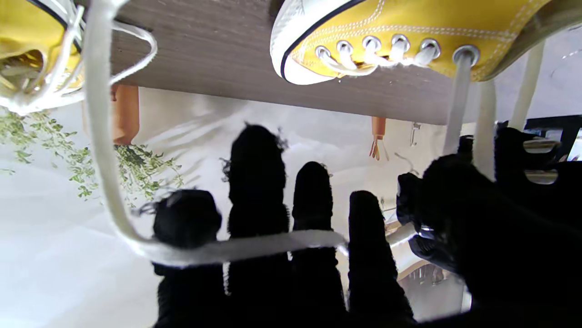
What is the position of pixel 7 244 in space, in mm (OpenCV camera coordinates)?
(-416, 113, 358)

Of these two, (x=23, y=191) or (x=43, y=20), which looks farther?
(x=23, y=191)

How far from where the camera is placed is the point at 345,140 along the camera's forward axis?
2.178 ft

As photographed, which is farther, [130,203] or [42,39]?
[130,203]

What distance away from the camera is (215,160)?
51.2cm

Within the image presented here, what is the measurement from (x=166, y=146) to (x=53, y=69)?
12.22 inches

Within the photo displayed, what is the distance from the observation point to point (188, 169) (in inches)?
19.29

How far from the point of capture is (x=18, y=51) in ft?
0.47

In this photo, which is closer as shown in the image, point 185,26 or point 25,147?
point 185,26

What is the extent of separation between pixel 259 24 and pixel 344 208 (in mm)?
575

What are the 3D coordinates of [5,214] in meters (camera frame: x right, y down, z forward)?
(-0.419, 0.068, 0.358)

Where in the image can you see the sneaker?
(400, 28)

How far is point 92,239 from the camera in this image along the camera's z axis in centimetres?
41.6

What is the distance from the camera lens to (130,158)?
44.2cm

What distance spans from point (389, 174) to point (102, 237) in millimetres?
719

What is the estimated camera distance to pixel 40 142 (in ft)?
1.23

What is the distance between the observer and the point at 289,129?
57.7 cm

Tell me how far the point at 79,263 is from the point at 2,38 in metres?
0.40
